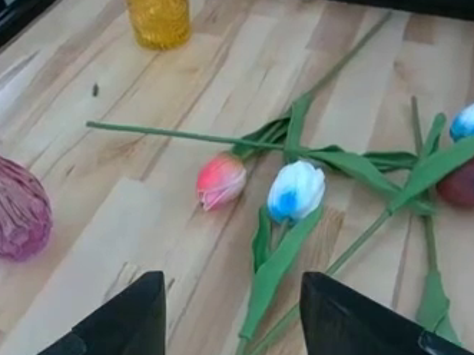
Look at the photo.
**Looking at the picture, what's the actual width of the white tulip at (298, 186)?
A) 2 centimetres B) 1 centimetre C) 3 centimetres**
C

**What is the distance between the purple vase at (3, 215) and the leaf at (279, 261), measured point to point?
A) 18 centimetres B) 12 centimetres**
A

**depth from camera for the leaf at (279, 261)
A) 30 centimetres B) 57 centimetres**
A

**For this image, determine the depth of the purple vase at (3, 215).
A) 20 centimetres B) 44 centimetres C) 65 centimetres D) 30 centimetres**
D

